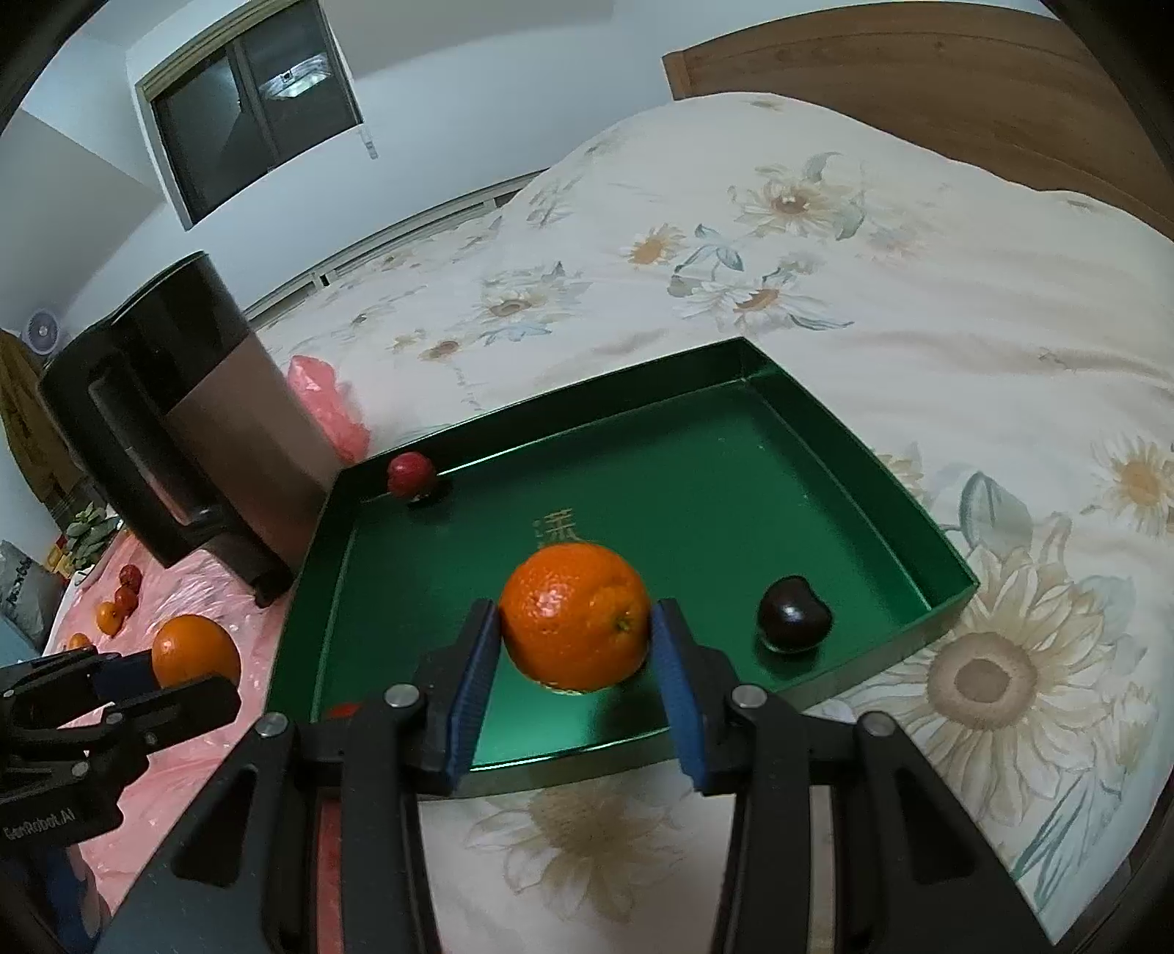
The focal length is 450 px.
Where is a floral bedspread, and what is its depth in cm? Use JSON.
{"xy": [805, 256], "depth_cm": 37.9}
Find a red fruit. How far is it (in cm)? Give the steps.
Position in the image: (409, 472)
Opposite edges: (412, 451), (412, 498)
Apparent size = 498 − 451 = 47 px
Real size ≈ 3.0 cm
Depth = focal length × real size / apparent size = 450 × 3.0 / 47 = 28.7 cm
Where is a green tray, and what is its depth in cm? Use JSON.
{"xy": [695, 461], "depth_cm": 24.7}
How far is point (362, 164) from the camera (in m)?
1.348
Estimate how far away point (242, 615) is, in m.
0.258
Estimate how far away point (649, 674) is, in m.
0.166
